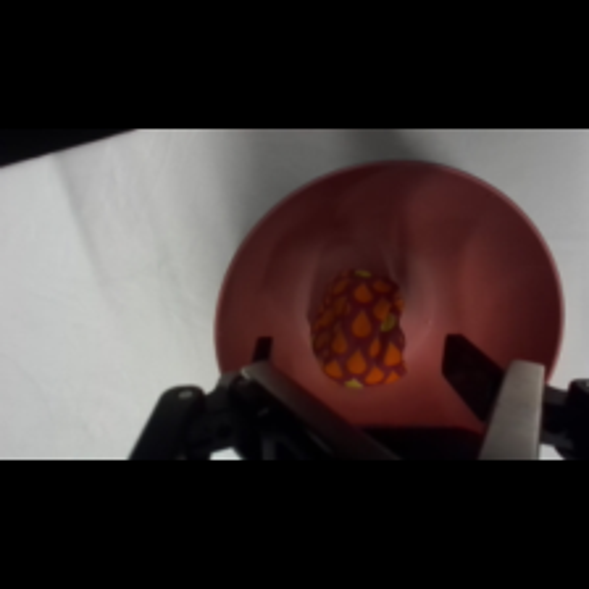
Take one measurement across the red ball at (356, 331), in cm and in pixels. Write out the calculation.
Actual size ≈ 6.5 cm
Opposite edges: (353, 269), (360, 387)
Size in pixels = √((360 − 353)² + (387 − 269)²) = 118 px
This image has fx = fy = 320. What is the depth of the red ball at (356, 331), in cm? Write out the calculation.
Depth = focal length × actual size / size in pixels = 320 × 6.5 / 118 = 17.6 cm
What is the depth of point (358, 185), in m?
0.158
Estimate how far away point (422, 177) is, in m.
0.147
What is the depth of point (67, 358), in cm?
23.5
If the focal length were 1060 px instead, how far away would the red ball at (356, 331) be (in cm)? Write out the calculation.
Depth = focal length × actual size / size in pixels = 1060 × 6.5 / 118 = 58.4 cm
